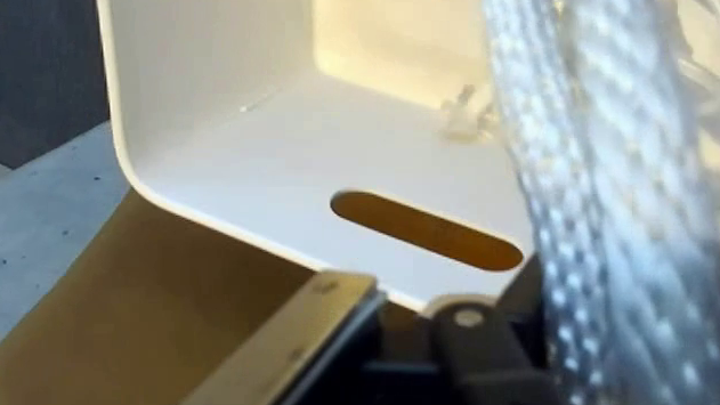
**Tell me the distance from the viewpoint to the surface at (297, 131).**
about 0.473 metres

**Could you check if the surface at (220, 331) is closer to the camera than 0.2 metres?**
no

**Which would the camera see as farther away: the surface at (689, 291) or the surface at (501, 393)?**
the surface at (689, 291)

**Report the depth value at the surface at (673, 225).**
about 0.137 metres

